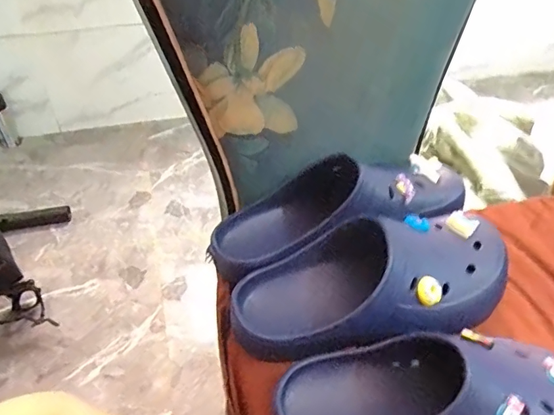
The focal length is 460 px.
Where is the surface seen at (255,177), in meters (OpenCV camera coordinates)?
(-0.024, -0.034, 0.529)

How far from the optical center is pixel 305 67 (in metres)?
0.486

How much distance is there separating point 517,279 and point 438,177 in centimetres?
14.1

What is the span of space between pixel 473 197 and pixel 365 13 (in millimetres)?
577

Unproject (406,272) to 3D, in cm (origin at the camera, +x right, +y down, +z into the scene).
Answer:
(11.7, 5.9, 42.3)

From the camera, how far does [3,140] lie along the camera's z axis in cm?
187.5

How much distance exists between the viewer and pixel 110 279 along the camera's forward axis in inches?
48.44

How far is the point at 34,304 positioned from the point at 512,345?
114.8 cm

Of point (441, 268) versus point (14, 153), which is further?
point (14, 153)

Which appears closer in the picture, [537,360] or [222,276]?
[537,360]

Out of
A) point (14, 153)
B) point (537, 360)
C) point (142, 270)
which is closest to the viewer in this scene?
point (537, 360)

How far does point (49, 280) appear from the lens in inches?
49.04

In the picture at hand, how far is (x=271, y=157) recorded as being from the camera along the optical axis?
52.4 centimetres

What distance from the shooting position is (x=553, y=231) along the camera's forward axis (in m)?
0.567

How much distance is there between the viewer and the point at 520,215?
0.591m

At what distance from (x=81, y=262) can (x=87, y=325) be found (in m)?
0.241

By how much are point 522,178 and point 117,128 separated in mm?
1369

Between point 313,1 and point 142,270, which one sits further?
point 142,270

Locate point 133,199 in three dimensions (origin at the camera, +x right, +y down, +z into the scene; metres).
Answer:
(-0.456, -0.024, 1.452)

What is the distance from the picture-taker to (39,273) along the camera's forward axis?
1237 mm

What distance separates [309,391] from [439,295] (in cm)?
14.8

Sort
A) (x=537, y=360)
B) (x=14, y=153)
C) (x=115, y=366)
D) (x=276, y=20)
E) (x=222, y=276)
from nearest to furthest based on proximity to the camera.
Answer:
(x=537, y=360) → (x=276, y=20) → (x=222, y=276) → (x=115, y=366) → (x=14, y=153)

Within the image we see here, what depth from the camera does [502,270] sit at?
1.560ft
